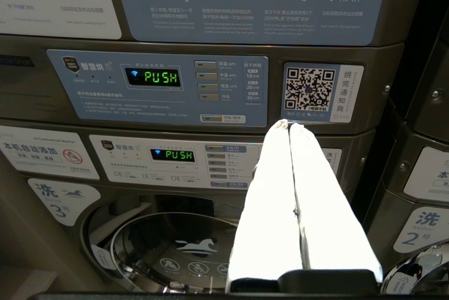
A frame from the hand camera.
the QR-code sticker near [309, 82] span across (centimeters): 6.2
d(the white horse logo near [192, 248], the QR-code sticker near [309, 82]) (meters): 0.495
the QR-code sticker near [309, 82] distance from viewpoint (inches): 14.2
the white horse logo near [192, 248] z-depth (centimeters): 65.9
